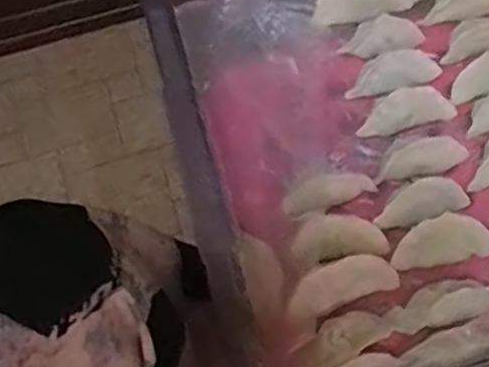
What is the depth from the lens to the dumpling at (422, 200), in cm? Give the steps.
Opposite edges: (374, 222), (465, 192)
Real size across the line of sight ≈ 6.9 cm
Size in pixels = √((465 − 374)² + (222 − 192)²) = 96 px
Focal length ≈ 650 px
Depth = focal length × real size / size in pixels = 650 × 6.9 / 96 = 46.7 cm
